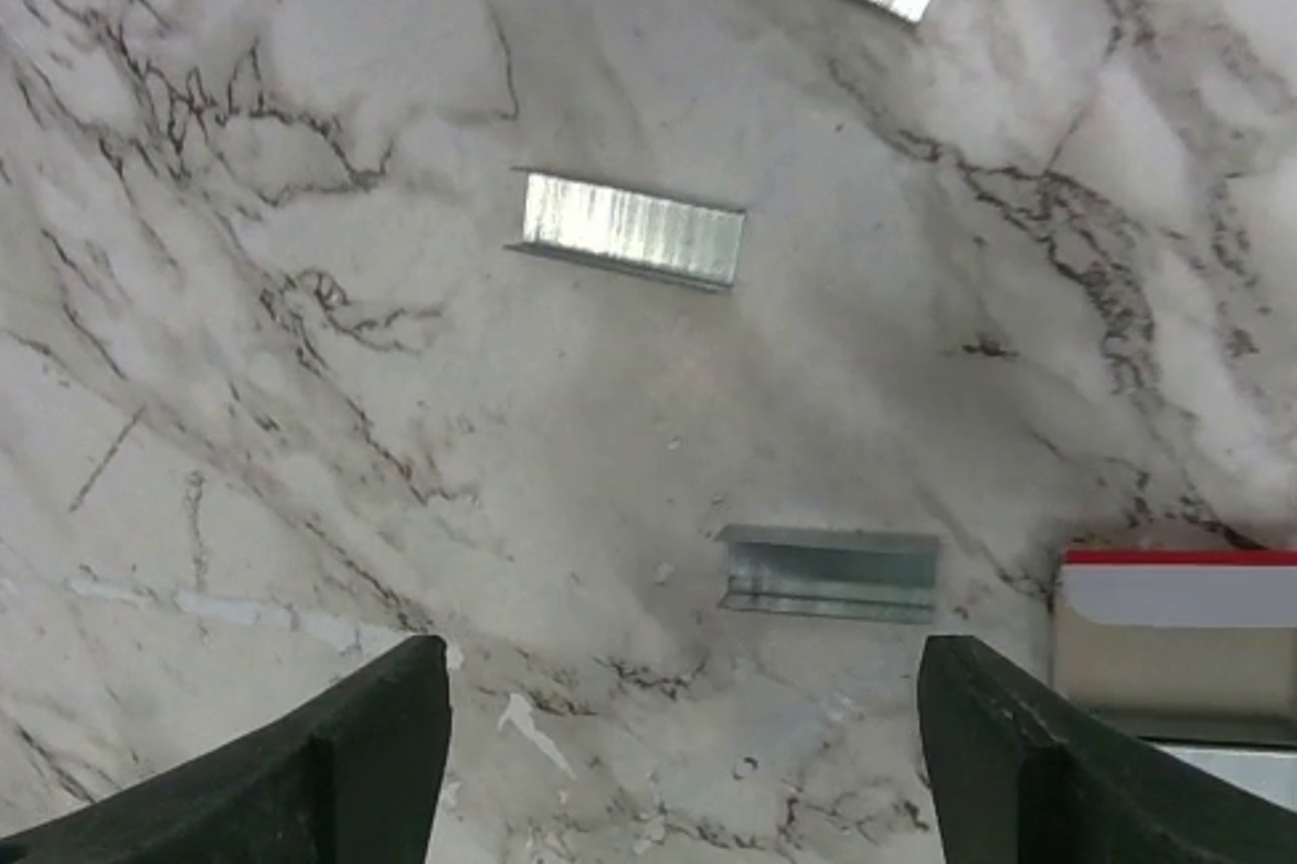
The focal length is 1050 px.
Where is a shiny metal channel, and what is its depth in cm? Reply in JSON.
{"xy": [596, 224], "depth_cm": 16.8}
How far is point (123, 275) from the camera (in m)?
0.192
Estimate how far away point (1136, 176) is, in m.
0.149
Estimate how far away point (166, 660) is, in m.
0.219
